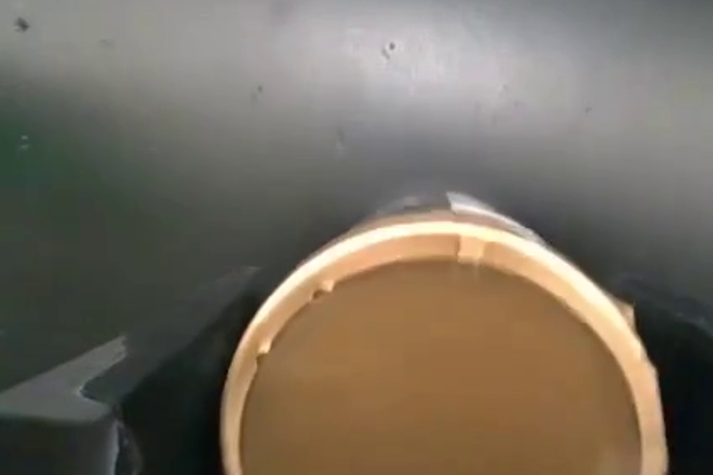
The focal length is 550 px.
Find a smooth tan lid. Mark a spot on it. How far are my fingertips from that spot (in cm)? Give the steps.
Where the fingertips would meet: pixel (438, 294), depth ≈ 10.9 cm
Smooth tan lid: pixel (428, 382), depth ≈ 8.0 cm
Forward = object depth - fingertip depth = 8.0 - 10.9 = -2.9 cm
Right of the fingertips ≈ -0.4 cm
Down from the fingertips ≈ 0.8 cm
Total distance = √(forward² + right² + down²) = √((-2.9)² + (-0.4)² + 0.8²) = 3.0 cm
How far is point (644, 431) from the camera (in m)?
0.079
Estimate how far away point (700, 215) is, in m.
0.170
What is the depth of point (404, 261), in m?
0.079
